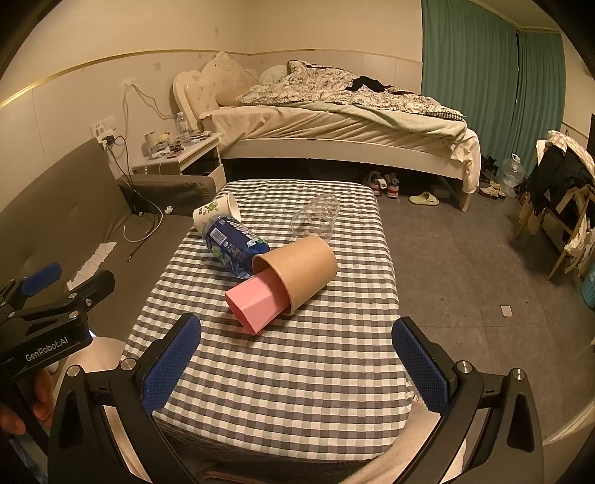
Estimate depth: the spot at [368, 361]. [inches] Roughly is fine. 10in
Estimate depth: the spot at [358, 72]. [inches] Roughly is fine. 80in
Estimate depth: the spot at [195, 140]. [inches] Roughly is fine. 45in
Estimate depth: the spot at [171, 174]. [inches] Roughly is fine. 41in
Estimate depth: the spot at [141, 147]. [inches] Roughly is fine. 42in
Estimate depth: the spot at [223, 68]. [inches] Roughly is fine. 61in
